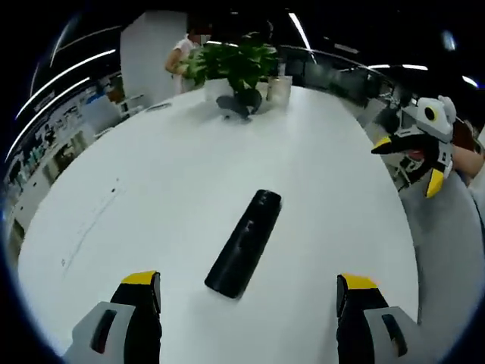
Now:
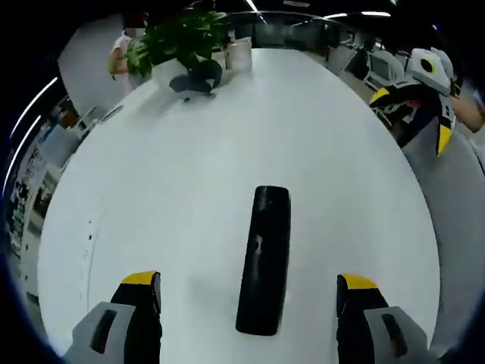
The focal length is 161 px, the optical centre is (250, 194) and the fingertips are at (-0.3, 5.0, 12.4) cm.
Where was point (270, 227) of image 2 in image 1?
[259, 218]
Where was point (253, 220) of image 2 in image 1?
[249, 209]
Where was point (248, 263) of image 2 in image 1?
[232, 239]
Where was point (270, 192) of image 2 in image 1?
[268, 195]
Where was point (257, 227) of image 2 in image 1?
[252, 213]
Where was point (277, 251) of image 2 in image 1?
[257, 239]
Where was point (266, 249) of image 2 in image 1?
[250, 233]
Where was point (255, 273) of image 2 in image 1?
[235, 247]
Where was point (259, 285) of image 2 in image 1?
[236, 257]
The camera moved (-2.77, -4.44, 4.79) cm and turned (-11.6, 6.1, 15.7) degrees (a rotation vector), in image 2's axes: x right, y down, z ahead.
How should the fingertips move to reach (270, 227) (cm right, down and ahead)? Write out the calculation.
Match in image 1: (259, 218)
Lens distortion: small
Without the rotation = (259, 218) rotated by (11.6, -6.1, -15.7) degrees = (244, 185)
Disparity in y = 185 - 227 = -42 px
Pixels from centre = 185 - 194 = -9 px
Depth = (focal length * move down - pixels from centre * move ahead) / disparity = (161 * (-4.44) - (-9) * 4.79) / (-42) = (-714.84 - (-43.11)) / (-42) = -671.73 / (-42) = 16.0 cm
Right of the camera = (x - centre x) * depth / focal length = (270 - 250) * 16.0 / 161 = 2.0 cm
Down from the camera = (y - centre y) * depth / focal length = (227 - 194) * 16.0 / 161 = 3.3 cm
Offset = (right, down, depth) - fingertips = (2.0, 3.3, 16.0) - (-0.3, 5.0, 12.4) = (2.3, -1.7, 3.6) cm
If I closed now, would that point be between the fingertips? no
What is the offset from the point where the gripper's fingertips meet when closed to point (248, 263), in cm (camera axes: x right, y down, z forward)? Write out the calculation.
Match in image 1: (232, 239)
Lens distortion: small
Without the rotation = (232, 239) rotated by (11.6, -6.1, -15.7) degrees = (224, 211)
Disparity in y = 211 - 263 = -52 px
Pixels from centre = 211 - 194 = 17 px
Depth = (focal length * move down - pixels from centre * move ahead) / disparity = (161 * (-4.44) - 17 * 4.79) / (-52) = (-714.84 - 81.43) / (-52) = -796.27 / (-52) = 15.3 cm
Right of the camera ≈ -0.2 cm
Down from the camera ≈ 7.0 cm
Offset = (right, down, depth) - fingertips = (-0.2, 7.0, 15.3) - (-0.3, 5.0, 12.4) = (0.1, 2.0, 2.9) cm
If I closed now, would that point be between the fingertips? no
